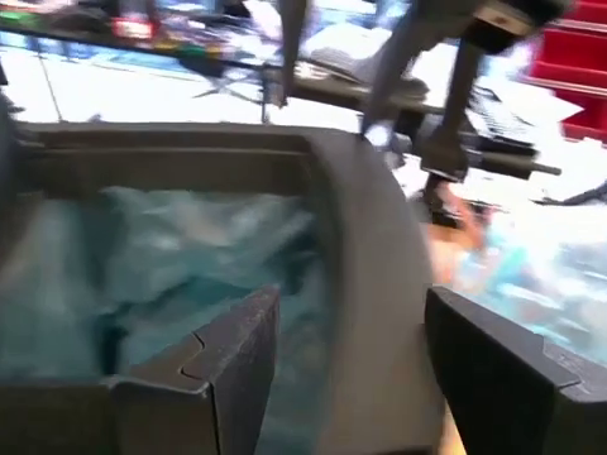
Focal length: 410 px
How much distance separates the camera from the point at <465, 110> (centimeters)?
approx. 55.2 cm
closer to camera: the point at <454, 91> or the point at <215, 197>?
the point at <215, 197>
What's the straight distance from the point at <96, 186> over to the point at <34, 73> (centimeters)?
approx. 306.9 cm
